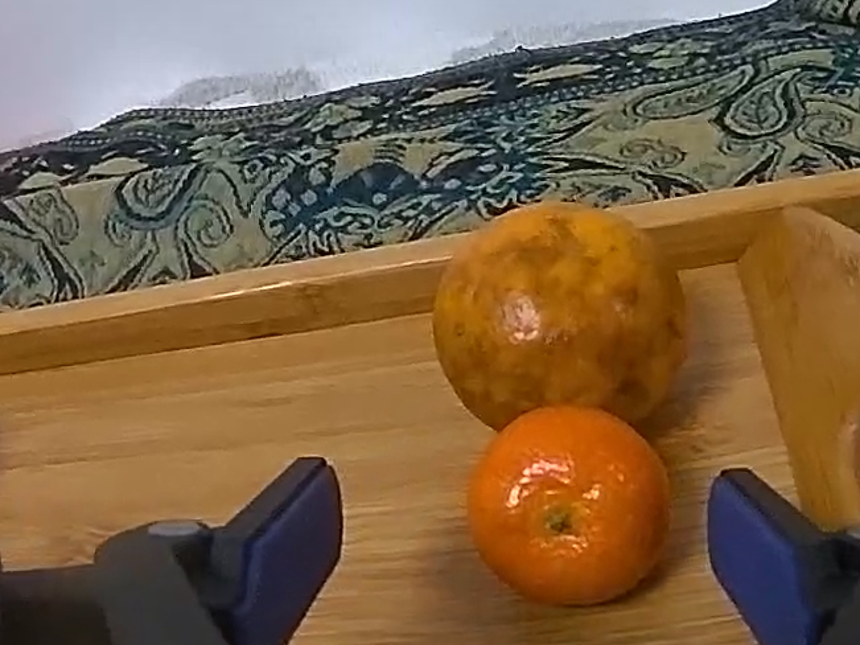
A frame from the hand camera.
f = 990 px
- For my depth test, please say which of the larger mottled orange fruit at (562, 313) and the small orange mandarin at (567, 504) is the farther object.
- Looks like the larger mottled orange fruit.
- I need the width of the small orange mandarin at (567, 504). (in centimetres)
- About 3.6 cm, judging by the image.
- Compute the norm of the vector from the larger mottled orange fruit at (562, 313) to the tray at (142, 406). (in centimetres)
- Roughly 13.2 cm.
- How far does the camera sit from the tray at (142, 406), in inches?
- Around 9.9 in.
